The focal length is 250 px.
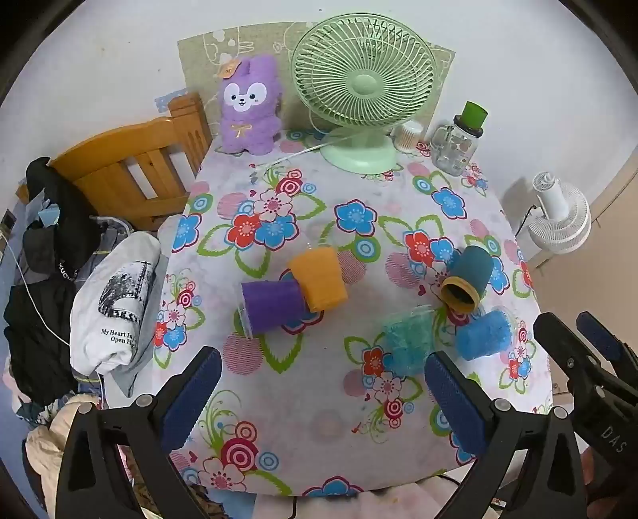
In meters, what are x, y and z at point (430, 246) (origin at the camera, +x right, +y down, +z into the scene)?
(0.192, -0.056, 0.402)

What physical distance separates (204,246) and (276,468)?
1.175 ft

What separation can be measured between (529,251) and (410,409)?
4.653 feet

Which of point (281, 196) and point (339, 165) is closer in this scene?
point (281, 196)

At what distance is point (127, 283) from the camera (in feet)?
1.424

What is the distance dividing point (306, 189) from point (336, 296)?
0.237 metres

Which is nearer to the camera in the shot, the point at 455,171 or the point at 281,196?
the point at 281,196

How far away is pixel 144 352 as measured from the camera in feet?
1.362

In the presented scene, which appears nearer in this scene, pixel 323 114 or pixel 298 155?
pixel 323 114

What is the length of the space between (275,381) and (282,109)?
1.854ft

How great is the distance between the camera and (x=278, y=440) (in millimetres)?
264

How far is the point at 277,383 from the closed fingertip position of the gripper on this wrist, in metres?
0.205

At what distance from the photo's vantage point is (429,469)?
24.7 cm

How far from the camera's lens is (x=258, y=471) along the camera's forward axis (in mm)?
241

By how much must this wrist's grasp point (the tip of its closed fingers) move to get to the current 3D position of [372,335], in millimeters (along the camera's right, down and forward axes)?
(72, 45, 202)

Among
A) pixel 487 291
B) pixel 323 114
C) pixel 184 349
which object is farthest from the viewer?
pixel 487 291

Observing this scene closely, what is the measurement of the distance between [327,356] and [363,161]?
1.248 feet

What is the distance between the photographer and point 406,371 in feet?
0.897

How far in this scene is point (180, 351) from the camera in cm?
30.3

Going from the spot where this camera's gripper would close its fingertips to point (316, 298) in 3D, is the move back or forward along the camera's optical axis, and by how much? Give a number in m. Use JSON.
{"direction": "forward", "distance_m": 0.169}

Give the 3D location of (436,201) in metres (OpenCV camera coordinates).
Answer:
(0.239, -0.158, 0.452)

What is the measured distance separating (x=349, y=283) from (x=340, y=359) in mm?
112

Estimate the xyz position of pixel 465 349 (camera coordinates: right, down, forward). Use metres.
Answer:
(0.210, 0.104, 0.304)

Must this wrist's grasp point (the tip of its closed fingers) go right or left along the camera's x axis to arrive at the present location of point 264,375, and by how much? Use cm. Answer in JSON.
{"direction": "left", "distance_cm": 7.6}

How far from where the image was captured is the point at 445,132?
1.419 feet

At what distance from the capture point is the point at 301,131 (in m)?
0.527

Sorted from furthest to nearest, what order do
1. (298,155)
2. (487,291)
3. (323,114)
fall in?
(298,155) > (487,291) > (323,114)
